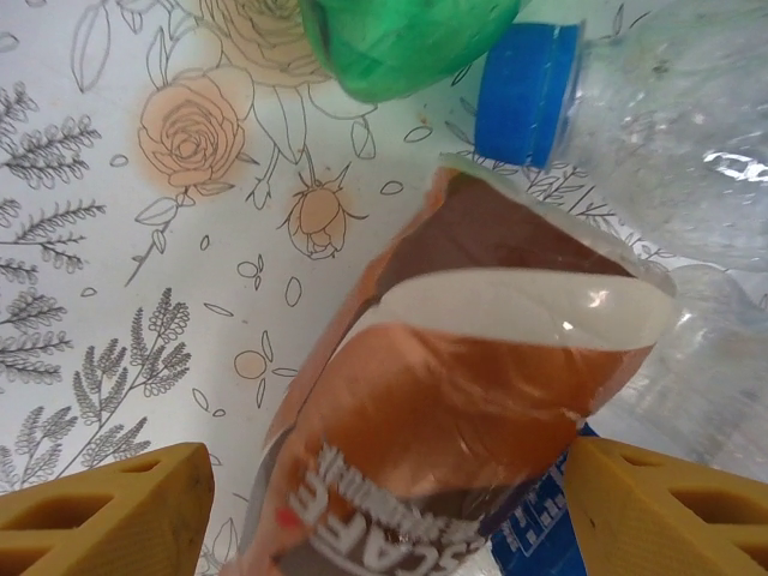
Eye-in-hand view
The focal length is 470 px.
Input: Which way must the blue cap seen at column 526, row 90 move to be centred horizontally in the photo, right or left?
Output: Left
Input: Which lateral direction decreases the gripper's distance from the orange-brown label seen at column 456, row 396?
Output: Right
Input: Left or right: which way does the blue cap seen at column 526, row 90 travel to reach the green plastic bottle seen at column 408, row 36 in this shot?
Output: Left
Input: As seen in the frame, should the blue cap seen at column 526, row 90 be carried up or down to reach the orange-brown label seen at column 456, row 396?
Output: Down
